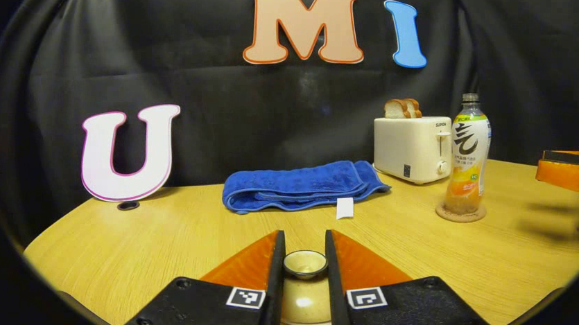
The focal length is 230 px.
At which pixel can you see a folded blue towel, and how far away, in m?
(300, 186), 0.457 m

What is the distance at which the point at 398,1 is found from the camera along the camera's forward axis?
23.71 inches

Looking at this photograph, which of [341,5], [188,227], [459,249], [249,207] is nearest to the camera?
[459,249]

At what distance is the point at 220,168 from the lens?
24.10 inches

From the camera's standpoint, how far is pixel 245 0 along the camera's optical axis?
0.480m

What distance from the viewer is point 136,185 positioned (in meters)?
0.454

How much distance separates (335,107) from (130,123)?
0.621 meters

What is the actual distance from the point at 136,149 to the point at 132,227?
1.020 feet

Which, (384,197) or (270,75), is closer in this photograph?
(384,197)

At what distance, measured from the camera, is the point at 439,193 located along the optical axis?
0.400 meters

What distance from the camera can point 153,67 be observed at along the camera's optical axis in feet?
1.592

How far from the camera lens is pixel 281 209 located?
1.379 feet

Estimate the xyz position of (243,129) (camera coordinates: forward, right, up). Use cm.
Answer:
(59.9, -13.0, 10.2)

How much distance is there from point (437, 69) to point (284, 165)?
2.559ft

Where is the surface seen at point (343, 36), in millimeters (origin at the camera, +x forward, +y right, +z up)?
(596, 172, 462)

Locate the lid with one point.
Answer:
[306,263]

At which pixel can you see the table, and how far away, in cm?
(141,240), 27.7 cm

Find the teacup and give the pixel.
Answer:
[307, 303]

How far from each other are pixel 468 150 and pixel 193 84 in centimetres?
64.2

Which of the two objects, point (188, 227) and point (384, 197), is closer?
point (188, 227)

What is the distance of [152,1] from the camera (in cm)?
40.3
